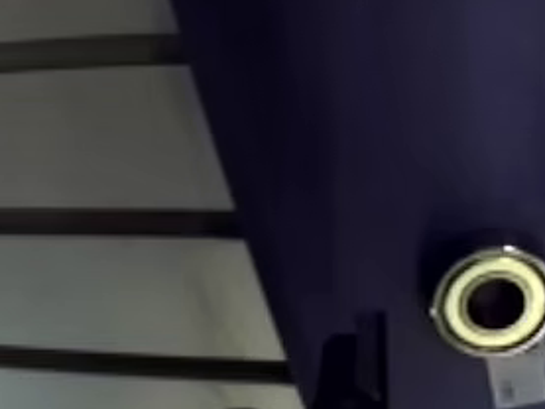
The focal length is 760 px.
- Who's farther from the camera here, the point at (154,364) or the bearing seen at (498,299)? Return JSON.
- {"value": "point at (154,364)"}
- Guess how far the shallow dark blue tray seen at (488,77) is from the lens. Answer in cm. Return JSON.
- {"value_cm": 17.9}
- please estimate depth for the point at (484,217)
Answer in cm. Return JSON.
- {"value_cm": 19.3}
